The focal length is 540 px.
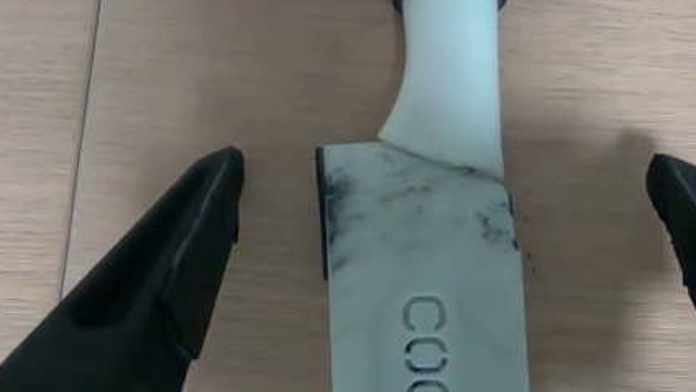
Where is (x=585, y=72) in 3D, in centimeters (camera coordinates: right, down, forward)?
(6.3, -3.3, 13.7)

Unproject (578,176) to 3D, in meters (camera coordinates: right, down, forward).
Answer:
(0.059, -0.005, 0.132)

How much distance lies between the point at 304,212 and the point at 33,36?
0.081 meters

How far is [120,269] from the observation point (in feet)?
0.289

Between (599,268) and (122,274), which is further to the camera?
(599,268)

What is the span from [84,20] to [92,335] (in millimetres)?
98

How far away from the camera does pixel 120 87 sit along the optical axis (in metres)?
0.140

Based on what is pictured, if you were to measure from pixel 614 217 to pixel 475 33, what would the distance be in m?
0.059

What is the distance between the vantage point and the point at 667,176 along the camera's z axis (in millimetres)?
109

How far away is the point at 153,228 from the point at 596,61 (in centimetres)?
11.6

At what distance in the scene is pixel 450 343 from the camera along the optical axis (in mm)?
114

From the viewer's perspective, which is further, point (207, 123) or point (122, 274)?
point (207, 123)

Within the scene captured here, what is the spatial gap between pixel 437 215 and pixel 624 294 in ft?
0.178

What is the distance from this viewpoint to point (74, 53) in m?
0.142

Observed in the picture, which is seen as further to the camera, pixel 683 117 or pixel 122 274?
pixel 683 117

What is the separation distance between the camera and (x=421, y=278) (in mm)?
116

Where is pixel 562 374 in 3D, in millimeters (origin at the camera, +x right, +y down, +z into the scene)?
(52, 43, 126)

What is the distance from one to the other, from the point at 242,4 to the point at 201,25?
0.012m

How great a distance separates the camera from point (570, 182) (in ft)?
0.434

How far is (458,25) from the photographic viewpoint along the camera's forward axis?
123 millimetres

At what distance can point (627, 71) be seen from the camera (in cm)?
13.6
